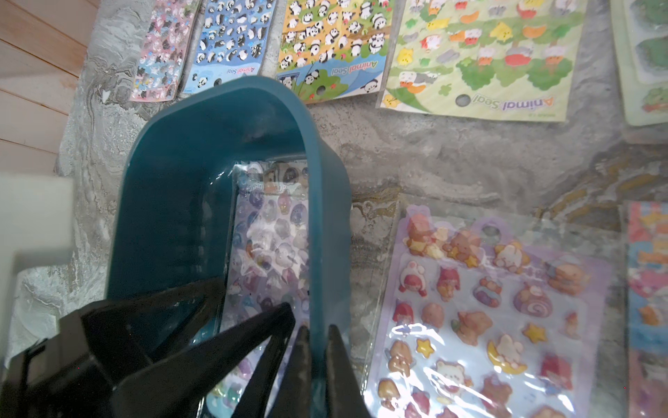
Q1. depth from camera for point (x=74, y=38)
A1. 40.5 centimeters

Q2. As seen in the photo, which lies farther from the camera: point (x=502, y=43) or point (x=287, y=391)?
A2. point (x=502, y=43)

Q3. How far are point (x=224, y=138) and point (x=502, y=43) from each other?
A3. 18.7 centimeters

